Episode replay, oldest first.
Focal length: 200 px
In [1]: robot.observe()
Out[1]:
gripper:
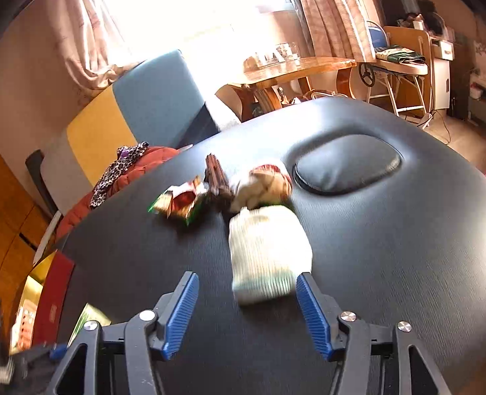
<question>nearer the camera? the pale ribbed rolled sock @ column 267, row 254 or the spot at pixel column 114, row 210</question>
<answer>The pale ribbed rolled sock @ column 267, row 254</answer>
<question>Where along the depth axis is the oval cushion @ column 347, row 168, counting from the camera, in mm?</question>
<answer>234 millimeters</answer>
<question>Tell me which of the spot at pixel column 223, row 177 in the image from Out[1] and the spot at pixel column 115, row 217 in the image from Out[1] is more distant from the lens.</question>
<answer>The spot at pixel column 115, row 217 in the image from Out[1]</answer>
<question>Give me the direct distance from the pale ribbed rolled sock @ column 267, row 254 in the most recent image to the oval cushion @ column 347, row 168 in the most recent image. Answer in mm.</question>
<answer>167 millimeters</answer>
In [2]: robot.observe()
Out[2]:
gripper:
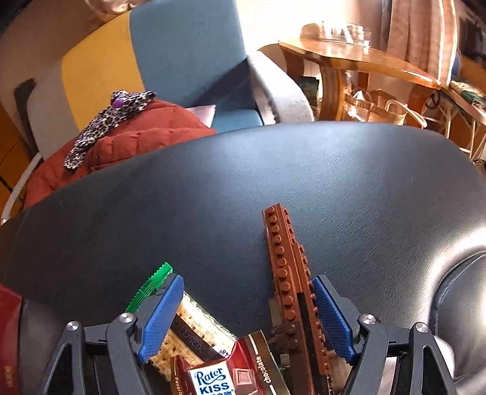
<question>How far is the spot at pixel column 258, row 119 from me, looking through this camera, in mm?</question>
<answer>642 millimeters</answer>
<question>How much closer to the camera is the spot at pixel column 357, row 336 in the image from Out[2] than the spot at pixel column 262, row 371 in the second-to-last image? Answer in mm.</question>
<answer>50 millimeters</answer>
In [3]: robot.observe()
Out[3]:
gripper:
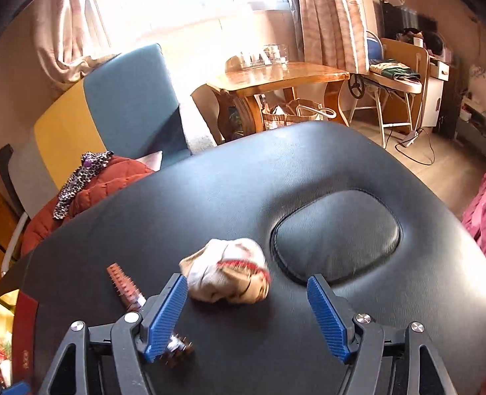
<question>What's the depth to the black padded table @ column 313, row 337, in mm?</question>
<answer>135 millimeters</answer>
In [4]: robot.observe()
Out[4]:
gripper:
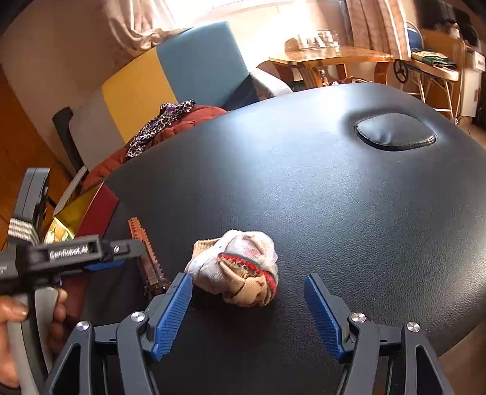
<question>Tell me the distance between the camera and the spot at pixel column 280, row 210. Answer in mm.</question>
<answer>217 millimeters</answer>
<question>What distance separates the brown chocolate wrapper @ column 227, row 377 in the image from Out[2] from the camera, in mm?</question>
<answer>64 millimeters</answer>
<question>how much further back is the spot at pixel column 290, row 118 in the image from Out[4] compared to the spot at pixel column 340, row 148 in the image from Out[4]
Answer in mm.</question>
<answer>109 millimeters</answer>
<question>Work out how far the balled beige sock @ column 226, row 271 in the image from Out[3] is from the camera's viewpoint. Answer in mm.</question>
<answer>158 millimeters</answer>
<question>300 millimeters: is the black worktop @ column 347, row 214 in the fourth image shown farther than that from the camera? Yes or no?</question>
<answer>No</answer>
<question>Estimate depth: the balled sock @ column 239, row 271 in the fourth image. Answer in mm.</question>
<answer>131 millimeters</answer>
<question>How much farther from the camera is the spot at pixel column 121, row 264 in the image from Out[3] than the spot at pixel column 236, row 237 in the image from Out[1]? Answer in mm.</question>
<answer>73 millimeters</answer>
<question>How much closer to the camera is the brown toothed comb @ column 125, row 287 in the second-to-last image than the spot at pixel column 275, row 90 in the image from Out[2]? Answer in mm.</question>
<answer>150 millimeters</answer>
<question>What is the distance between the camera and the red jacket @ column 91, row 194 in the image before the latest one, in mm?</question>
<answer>474 millimeters</answer>
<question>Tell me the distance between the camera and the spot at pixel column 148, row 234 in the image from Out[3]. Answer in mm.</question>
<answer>266 millimeters</answer>
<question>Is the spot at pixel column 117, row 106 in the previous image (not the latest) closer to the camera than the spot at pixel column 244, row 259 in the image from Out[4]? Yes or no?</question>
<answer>No</answer>
